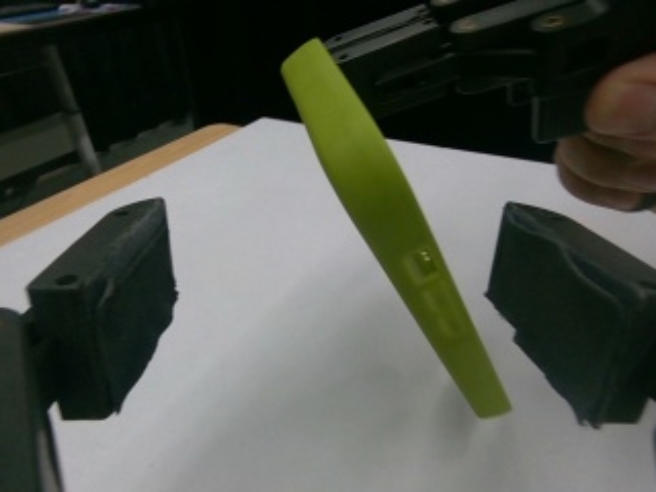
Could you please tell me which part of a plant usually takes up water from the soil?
The roots
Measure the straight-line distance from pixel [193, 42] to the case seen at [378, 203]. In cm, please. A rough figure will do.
roughly 144 cm
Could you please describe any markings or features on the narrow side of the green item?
It has a small cutout and a raised, button-like shape along its side.
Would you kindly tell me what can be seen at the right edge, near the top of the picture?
A person's fingers
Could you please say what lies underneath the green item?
A white surface is under the green item.
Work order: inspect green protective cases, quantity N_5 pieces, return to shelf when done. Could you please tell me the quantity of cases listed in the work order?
The work order lists N_5 pieces.
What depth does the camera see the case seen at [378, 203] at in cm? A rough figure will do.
roughly 11 cm
